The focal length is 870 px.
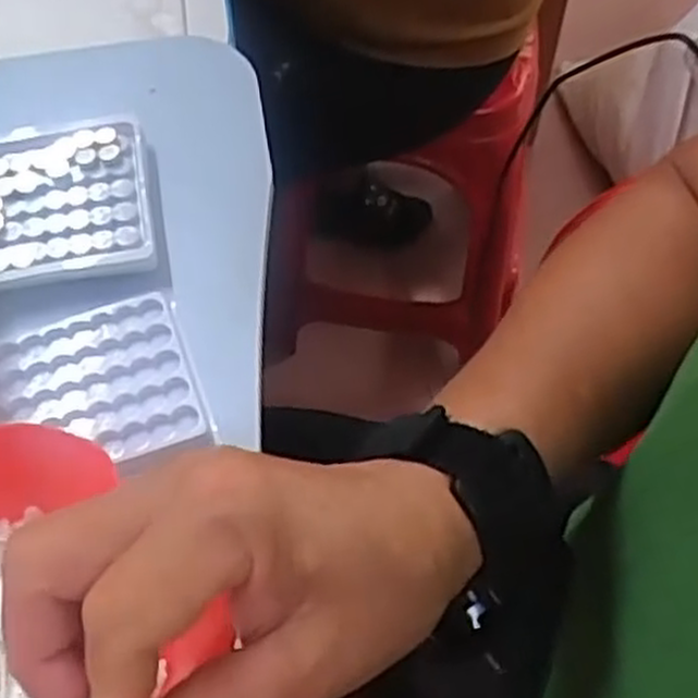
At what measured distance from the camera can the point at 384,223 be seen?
1.349 meters

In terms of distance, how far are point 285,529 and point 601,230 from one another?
0.661 ft

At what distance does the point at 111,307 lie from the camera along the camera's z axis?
1.340 ft

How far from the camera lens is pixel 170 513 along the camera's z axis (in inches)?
8.20

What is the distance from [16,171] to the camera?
1.426ft

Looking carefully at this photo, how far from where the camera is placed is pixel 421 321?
1.113 m

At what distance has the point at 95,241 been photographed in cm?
42.2

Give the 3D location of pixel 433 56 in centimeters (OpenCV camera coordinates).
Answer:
(7.3, -25.5, 75.9)

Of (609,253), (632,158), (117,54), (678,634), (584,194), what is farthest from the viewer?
(584,194)

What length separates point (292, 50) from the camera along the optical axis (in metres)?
0.719

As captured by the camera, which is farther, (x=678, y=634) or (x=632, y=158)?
(x=632, y=158)

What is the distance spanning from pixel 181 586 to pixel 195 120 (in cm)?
37.6

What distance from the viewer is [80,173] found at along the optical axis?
439mm

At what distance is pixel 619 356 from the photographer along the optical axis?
302 millimetres

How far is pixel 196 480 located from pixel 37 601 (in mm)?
51

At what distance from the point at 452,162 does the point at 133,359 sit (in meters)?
0.586

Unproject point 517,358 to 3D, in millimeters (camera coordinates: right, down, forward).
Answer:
(57, 3, 301)

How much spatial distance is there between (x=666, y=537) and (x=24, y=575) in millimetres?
180

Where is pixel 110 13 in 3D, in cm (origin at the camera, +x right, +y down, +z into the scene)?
(-17.3, -24.3, 61.5)

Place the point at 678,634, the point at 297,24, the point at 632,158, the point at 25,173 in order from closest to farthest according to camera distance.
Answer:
1. the point at 678,634
2. the point at 25,173
3. the point at 297,24
4. the point at 632,158

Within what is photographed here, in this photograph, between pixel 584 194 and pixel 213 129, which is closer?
pixel 213 129

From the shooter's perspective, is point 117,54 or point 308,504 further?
point 117,54

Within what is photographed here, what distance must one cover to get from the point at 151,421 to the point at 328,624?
19.2 centimetres
